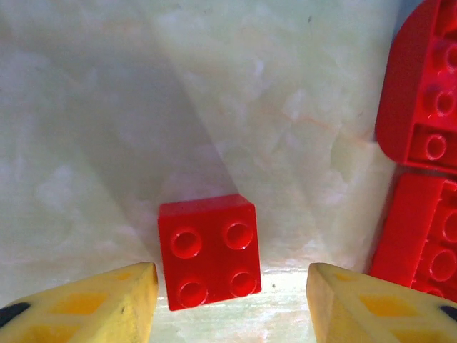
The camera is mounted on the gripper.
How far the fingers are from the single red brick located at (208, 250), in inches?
0.4 in.
